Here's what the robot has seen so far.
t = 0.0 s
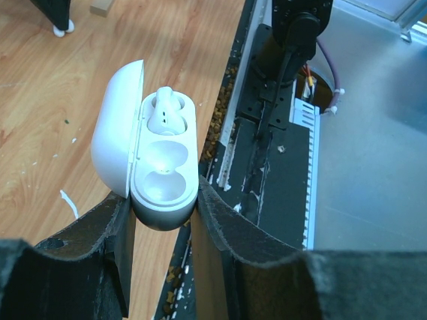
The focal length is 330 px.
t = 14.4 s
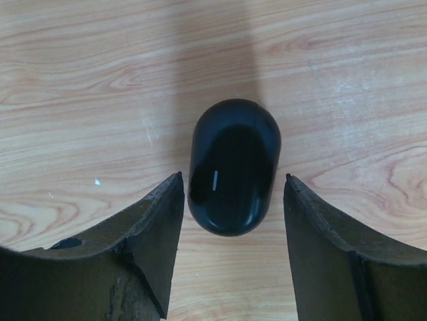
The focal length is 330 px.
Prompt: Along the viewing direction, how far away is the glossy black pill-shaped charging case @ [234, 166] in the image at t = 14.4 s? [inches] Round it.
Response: 5 inches

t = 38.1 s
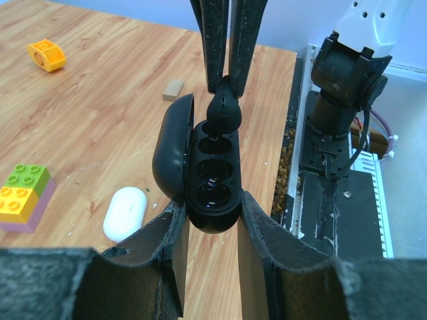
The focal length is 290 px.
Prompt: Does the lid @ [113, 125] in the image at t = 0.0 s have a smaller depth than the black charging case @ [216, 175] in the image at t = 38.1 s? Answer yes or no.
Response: yes

